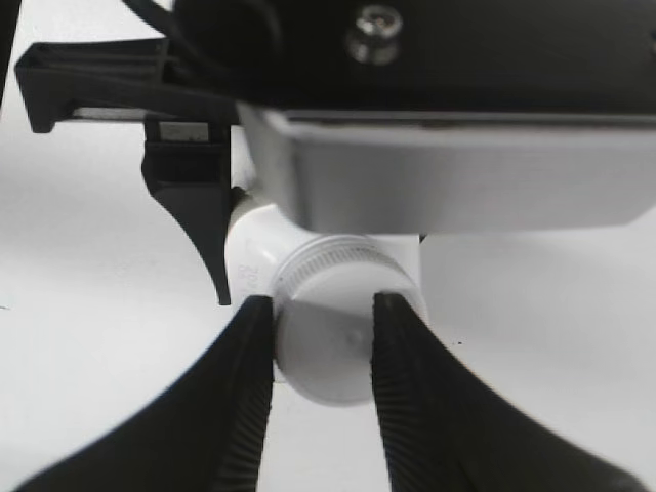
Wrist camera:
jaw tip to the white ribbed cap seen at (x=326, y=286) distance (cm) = 1
